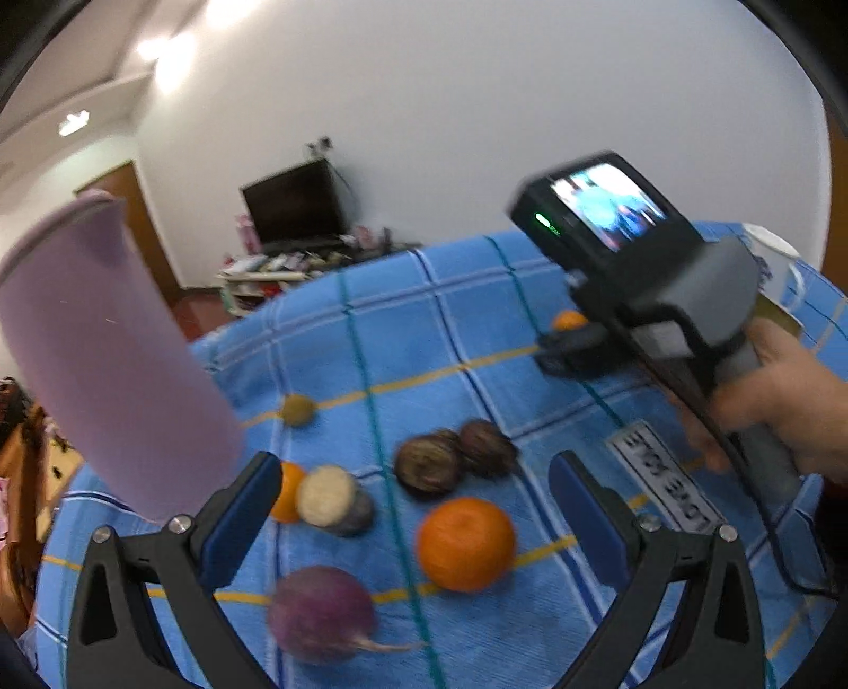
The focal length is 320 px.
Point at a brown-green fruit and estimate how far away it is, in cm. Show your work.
Location: (298, 409)
Edges: (281, 405), (314, 419)
Size in the image = sqrt((314 - 281)**2 + (419 - 405)**2) = 36 px
True size ~ 2.7 cm
Distance from the camera = focal length * true size / size in the image = 320 * 2.7 / 36 = 24.0 cm
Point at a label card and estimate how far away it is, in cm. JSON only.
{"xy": [666, 479], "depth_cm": 14.0}
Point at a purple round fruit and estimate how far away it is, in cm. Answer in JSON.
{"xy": [321, 611], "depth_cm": 9.5}
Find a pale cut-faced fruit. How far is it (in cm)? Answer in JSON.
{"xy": [330, 498], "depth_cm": 15.0}
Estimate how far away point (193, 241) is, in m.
2.617
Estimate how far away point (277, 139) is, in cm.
147.9
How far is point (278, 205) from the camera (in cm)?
161.8
